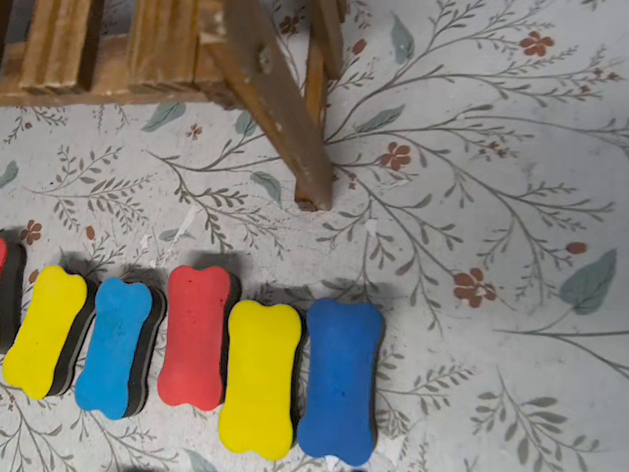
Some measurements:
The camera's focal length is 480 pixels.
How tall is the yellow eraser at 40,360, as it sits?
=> 2.0 centimeters
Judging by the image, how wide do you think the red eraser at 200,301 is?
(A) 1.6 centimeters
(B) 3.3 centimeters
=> B
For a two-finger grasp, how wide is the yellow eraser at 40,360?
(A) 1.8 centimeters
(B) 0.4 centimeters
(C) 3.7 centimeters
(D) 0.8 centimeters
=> C
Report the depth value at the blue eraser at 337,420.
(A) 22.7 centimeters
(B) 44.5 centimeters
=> A
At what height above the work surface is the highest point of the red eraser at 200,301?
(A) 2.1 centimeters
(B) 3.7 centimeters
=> A
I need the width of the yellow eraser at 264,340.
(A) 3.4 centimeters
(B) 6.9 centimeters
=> A
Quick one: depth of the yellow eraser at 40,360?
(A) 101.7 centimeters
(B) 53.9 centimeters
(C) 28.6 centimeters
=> C
